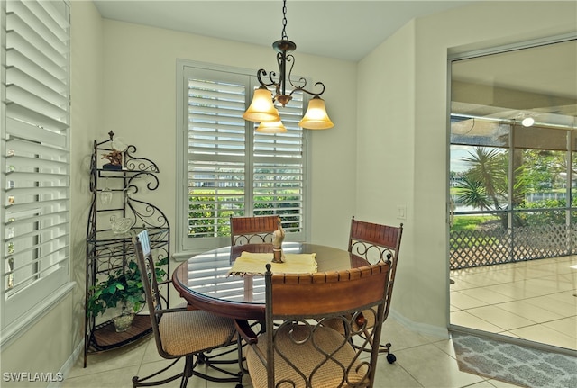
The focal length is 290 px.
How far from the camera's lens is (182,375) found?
174 centimetres

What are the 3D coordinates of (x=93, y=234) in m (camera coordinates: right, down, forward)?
(-1.51, 0.31, 2.20)

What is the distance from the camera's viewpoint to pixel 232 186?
2930mm

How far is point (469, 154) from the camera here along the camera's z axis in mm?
2521

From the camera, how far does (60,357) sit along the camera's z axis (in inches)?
72.7

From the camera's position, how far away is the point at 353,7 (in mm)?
2410

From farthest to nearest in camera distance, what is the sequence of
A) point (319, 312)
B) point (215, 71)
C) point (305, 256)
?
point (215, 71) → point (305, 256) → point (319, 312)

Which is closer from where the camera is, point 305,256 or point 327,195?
point 305,256

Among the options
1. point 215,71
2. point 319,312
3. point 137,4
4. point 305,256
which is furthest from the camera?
point 215,71

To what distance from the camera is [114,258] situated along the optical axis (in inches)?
98.8

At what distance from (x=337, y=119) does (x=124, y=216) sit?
245cm

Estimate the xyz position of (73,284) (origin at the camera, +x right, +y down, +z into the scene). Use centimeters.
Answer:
(-148, 62, 196)

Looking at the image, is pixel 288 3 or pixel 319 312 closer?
pixel 319 312

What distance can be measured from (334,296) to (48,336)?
5.85 feet

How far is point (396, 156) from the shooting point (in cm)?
277

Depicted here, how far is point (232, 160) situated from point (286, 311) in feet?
6.99

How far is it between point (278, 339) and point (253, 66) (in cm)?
261

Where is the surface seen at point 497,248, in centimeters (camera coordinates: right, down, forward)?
(183, 48, 249)

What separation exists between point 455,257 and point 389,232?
0.91 metres

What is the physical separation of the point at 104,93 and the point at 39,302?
1807mm

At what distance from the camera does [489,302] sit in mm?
2574

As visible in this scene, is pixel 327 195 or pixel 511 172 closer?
pixel 511 172

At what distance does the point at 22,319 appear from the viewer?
1420mm
